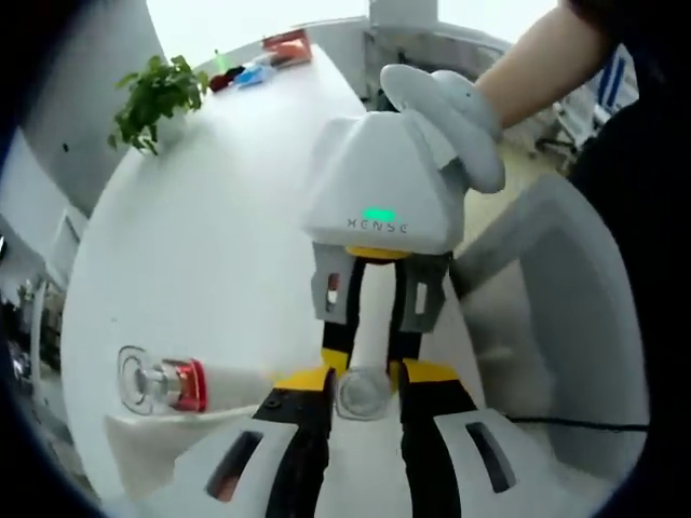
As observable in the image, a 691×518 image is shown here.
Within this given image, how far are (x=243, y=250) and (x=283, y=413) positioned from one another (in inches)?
10.53

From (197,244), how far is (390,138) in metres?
0.358

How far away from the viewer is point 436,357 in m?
0.214

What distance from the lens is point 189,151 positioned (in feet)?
1.543

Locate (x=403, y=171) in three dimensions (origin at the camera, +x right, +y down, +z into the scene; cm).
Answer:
(1.6, -2.7, 6.7)

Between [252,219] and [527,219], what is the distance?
347 mm

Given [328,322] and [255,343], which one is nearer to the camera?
[328,322]

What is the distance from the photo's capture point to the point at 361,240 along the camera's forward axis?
7.4 centimetres

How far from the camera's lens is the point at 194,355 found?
230mm

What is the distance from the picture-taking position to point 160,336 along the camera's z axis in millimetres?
243

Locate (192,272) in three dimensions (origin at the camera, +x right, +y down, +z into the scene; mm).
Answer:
(-239, 22, 288)

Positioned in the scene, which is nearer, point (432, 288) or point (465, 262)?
point (432, 288)

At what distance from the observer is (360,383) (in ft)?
0.410

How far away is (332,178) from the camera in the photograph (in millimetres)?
71

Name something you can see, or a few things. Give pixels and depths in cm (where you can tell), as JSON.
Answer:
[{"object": "red-collared bottle", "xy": [173, 385], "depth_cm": 8.9}, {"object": "small clear-capped bottle", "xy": [363, 391]}]

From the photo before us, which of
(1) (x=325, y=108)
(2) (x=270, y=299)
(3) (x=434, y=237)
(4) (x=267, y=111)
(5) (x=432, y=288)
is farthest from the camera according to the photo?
(4) (x=267, y=111)

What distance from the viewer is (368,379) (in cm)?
12.7

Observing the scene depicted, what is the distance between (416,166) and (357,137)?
0.071 ft
